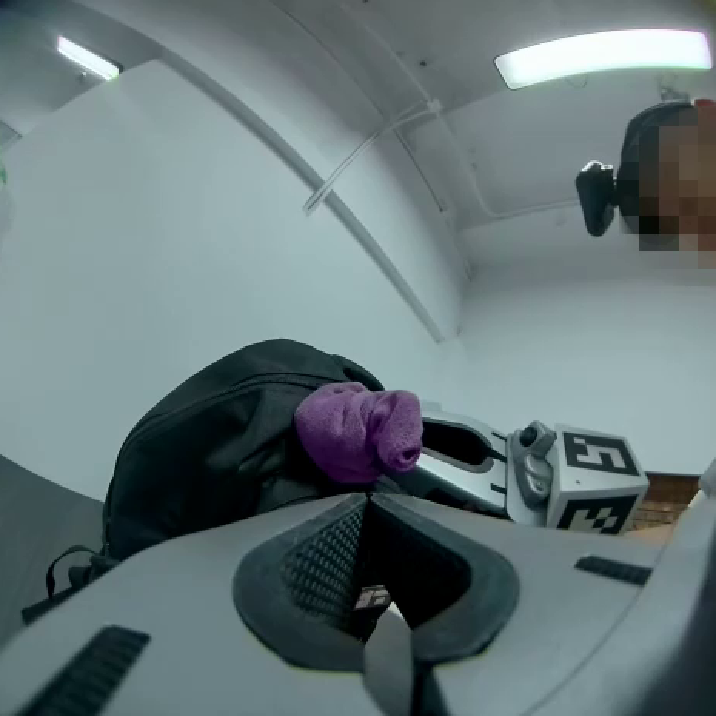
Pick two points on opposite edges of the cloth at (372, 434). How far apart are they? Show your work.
Actual span ≈ 8.1 cm
Edge pixels: (297, 434), (422, 434)
Apparent span = 422 − 297 = 125 px
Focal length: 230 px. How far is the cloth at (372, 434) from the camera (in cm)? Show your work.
Depth = focal length × actual span / apparent span = 230 × 8.1 / 125 = 14.9 cm
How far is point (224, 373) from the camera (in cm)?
17.4
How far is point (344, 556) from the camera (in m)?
0.084
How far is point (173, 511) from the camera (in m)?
0.142
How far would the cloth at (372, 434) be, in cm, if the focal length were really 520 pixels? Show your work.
Depth = focal length × actual span / apparent span = 520 × 8.1 / 125 = 33.7 cm
